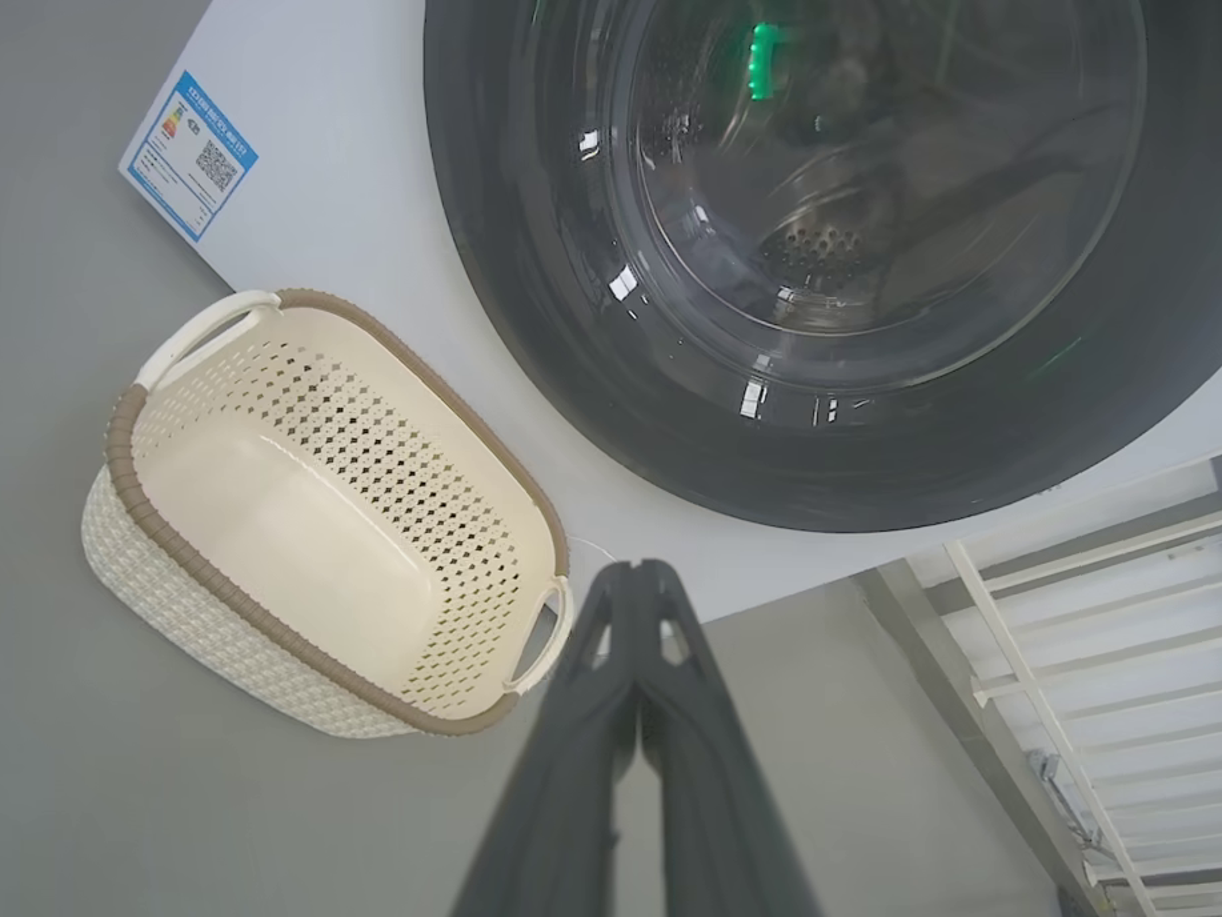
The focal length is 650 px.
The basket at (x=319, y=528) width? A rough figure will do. 282 millimeters
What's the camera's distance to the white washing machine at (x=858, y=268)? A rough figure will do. 423 millimeters
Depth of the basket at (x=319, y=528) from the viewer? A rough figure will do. 505 millimeters
